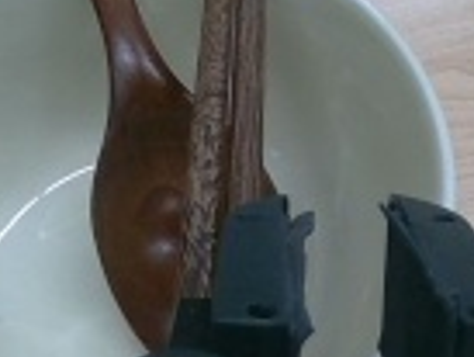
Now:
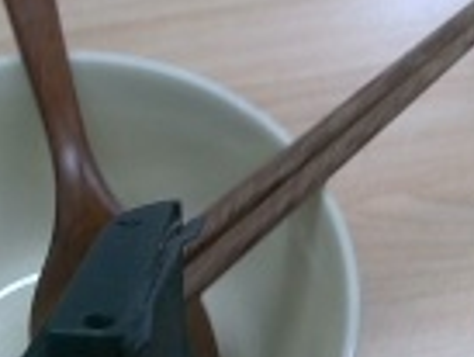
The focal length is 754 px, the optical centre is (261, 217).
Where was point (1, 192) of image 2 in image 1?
[45, 79]
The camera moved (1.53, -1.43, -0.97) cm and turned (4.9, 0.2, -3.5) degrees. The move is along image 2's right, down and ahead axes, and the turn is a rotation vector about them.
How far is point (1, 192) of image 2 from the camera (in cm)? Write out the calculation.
In image 1: (45, 79)
Lens distortion: small
Without the rotation = (45, 79) rotated by (-4.9, -0.2, 3.5) degrees = (52, 132)
Disparity in y = 132 - 192 = -60 px
Pixels from centre = 132 - 217 = -85 px
Depth = (focal length * move down - pixels from centre * move ahead) / disparity = (754 * (-1.43) - (-85) * (-0.97)) / (-60) = (-1078.22 - 82.45) / (-60) = -1160.67 / (-60) = 19.3 cm
